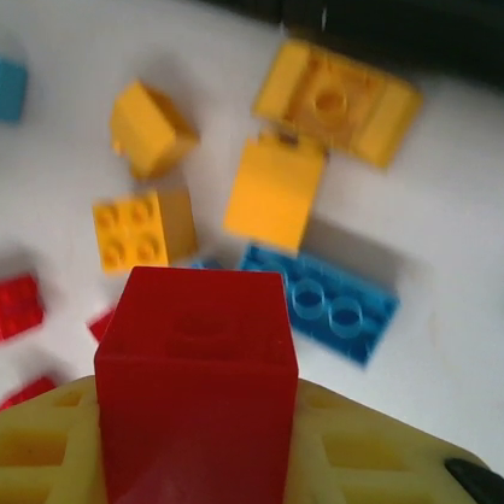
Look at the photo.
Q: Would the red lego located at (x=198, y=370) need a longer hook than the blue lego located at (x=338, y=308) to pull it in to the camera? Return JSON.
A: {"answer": "no"}
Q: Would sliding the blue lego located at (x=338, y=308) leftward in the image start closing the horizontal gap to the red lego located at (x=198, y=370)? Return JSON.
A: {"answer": "yes"}
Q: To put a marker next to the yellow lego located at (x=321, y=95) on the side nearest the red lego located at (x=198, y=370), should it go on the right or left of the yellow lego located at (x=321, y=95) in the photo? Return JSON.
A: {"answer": "left"}
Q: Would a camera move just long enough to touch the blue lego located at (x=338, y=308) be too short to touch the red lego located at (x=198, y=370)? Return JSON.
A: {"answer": "no"}
